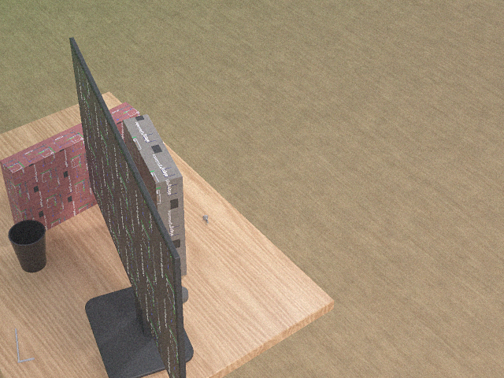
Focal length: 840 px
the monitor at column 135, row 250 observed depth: 1.41 meters
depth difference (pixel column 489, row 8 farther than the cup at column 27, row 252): 2.56 meters
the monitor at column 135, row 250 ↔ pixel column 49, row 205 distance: 0.49 meters
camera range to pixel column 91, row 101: 1.46 meters
